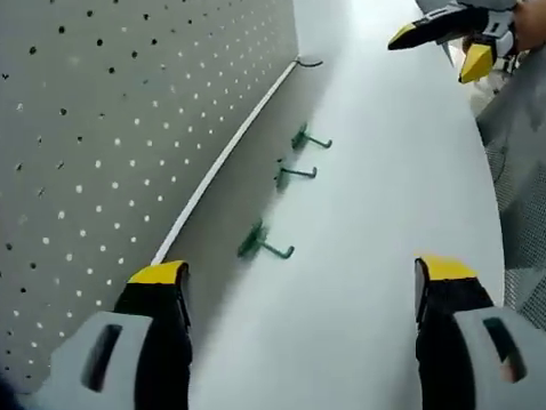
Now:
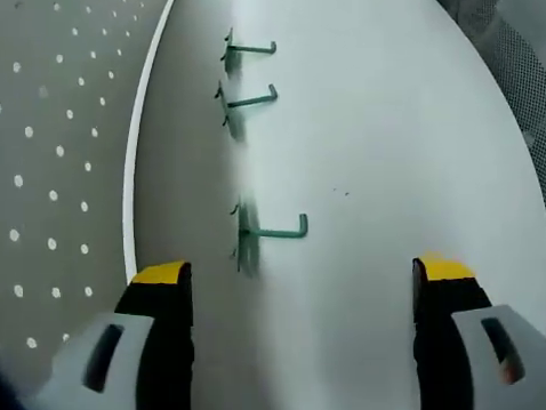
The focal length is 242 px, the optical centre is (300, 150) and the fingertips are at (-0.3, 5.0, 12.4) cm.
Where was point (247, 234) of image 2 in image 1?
[254, 240]
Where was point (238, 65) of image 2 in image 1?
[302, 147]
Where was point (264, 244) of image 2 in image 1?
[261, 251]
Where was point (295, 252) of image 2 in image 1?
[278, 265]
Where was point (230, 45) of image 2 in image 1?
[302, 132]
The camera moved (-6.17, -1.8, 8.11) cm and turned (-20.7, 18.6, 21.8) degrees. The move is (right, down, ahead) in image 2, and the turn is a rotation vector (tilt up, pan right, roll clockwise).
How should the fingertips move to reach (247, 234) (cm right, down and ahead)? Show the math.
In image 1: (254, 240)
Lens distortion: too large to triangulate
Estimated depth ≈ 14.2 cm
Right of the camera ≈ -3.3 cm
Down from the camera ≈ 5.2 cm
Offset = (right, down, depth) - fingertips = (-3.3, 5.2, 14.2) - (-0.3, 5.0, 12.4) = (-3.0, 0.2, 1.8) cm
Between the fingers? no
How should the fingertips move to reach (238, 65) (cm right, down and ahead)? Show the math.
In image 1: (302, 147)
Lens distortion: too large to triangulate
Estimated depth ≈ 19.5 cm
Right of the camera ≈ -5.3 cm
Down from the camera ≈ -7.4 cm
Offset = (right, down, depth) - fingertips = (-5.3, -7.4, 19.5) - (-0.3, 5.0, 12.4) = (-5.0, -12.4, 7.1) cm
Between the fingers? no
